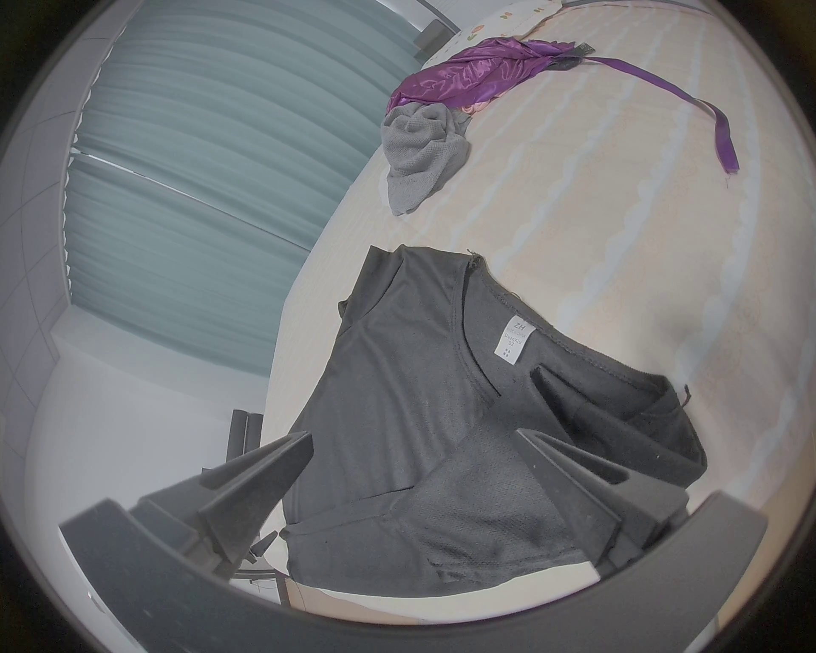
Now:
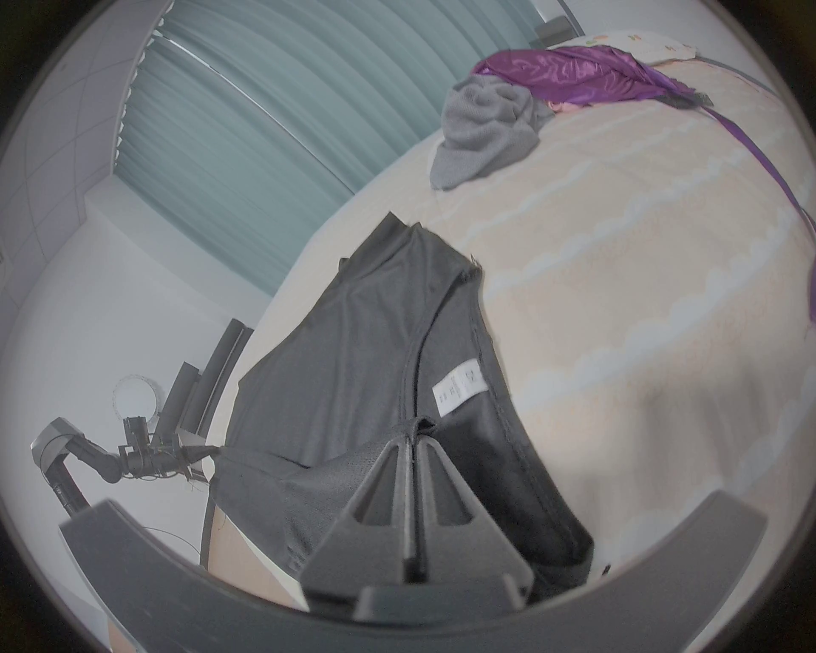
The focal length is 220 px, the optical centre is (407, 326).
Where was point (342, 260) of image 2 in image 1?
[341, 304]
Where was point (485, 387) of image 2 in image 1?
[533, 328]
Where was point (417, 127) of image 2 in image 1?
[344, 170]
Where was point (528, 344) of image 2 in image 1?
[544, 288]
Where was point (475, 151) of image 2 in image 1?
[424, 171]
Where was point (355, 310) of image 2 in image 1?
[381, 336]
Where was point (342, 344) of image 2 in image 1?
[383, 369]
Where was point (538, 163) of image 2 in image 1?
[480, 162]
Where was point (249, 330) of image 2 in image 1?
[255, 415]
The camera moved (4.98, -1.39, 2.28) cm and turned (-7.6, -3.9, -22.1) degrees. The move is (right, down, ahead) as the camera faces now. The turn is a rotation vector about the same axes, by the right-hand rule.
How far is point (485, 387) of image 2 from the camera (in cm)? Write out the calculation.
In image 1: (533, 328)
Lens distortion: too large to triangulate
Estimated depth ≈ 10.9 cm
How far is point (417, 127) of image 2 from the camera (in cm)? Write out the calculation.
In image 1: (344, 170)
Lens distortion: too large to triangulate
Estimated depth ≈ 104.6 cm
